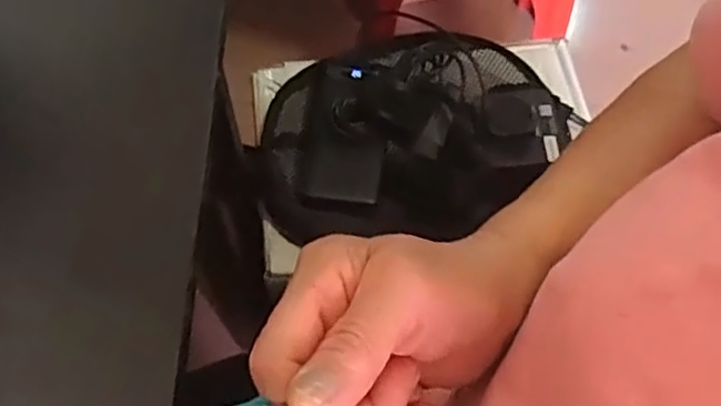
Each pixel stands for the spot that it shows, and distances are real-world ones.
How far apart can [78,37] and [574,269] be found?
31.8 centimetres

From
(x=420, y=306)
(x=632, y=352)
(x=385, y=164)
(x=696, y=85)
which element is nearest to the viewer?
(x=632, y=352)

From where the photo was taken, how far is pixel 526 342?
0.286 m

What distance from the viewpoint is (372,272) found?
26.1cm

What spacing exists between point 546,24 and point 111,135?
0.713m

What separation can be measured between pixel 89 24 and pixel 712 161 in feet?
1.129

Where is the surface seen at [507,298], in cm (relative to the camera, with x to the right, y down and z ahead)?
(6.0, 3.9, 28.8)

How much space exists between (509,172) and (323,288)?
36.6 cm

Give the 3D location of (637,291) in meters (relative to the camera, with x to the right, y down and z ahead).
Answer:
(0.092, 0.029, 0.235)

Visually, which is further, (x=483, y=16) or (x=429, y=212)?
(x=483, y=16)

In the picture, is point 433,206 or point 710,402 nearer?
point 710,402

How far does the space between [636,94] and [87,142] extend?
0.335 metres

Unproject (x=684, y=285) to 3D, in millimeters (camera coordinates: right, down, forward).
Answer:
(101, 26, 221)

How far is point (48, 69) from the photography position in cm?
43.3

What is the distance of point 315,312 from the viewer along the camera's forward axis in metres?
0.257

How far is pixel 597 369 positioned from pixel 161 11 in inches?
12.19

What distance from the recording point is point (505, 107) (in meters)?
0.622

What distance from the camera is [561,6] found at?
966 mm

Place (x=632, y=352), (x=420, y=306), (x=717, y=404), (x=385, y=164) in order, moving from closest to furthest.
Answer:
(x=717, y=404) → (x=632, y=352) → (x=420, y=306) → (x=385, y=164)

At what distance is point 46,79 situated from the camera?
0.436 meters

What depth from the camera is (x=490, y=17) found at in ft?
4.196

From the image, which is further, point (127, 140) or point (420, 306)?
point (127, 140)

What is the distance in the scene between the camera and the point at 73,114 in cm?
44.8
